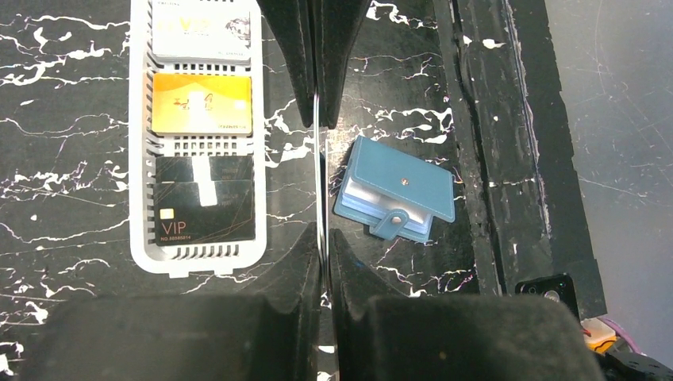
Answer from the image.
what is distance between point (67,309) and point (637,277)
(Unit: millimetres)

558 mm

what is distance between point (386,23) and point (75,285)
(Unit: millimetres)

400 mm

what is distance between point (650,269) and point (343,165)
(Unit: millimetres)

404 mm

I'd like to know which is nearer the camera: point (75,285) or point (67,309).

point (67,309)

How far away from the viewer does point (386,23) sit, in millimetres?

378 mm

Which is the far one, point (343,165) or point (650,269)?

point (650,269)

